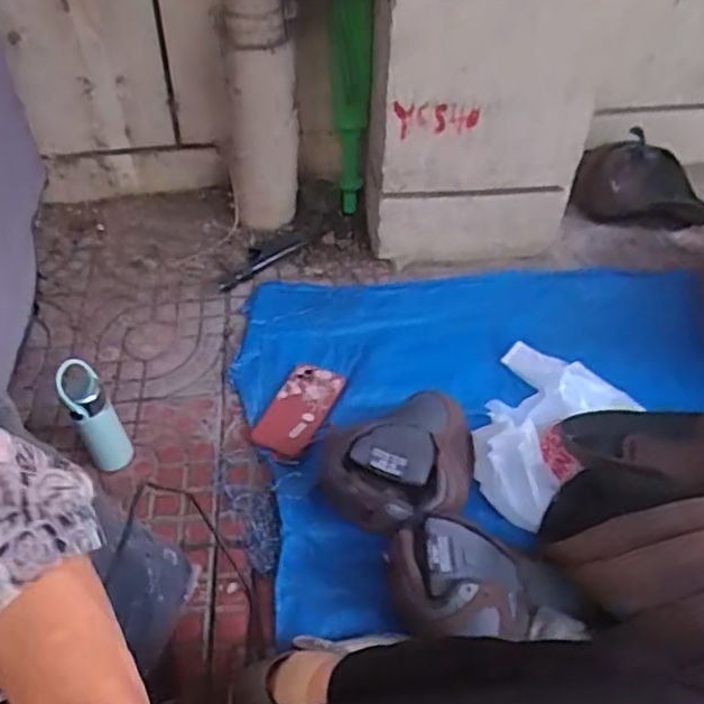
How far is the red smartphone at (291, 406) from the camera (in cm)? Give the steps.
Opposite edges: (328, 370), (270, 452)
Real size across the view ≈ 14.5 cm
Size in the image = √((328 − 270)² + (452 − 370)²) = 100 px
Focal length ≈ 670 px
Distance from the camera = focal length × real size ÷ size in the image = 670 × 14.5 ÷ 100 = 97.2 cm
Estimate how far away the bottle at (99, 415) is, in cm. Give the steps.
Opposite edges: (64, 360), (121, 470)
Real size across the view ≈ 16.5 cm
Size in the image = √((121 − 64)² + (470 − 360)²) = 124 px
Distance from the camera = focal length × real size ÷ size in the image = 670 × 16.5 ÷ 124 = 89.2 cm
